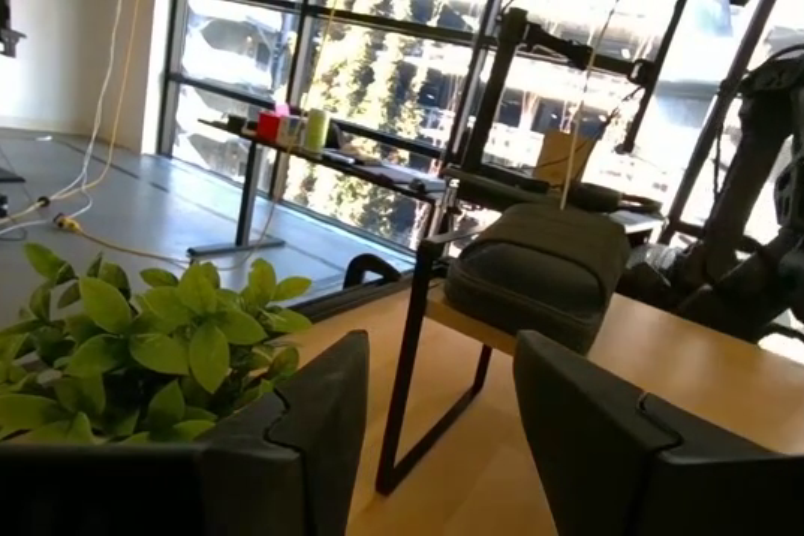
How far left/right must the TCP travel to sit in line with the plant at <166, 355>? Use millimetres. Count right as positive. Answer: -104
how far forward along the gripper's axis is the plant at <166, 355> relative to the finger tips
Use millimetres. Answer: 74
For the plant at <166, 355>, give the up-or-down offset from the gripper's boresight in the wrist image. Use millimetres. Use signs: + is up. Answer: -43
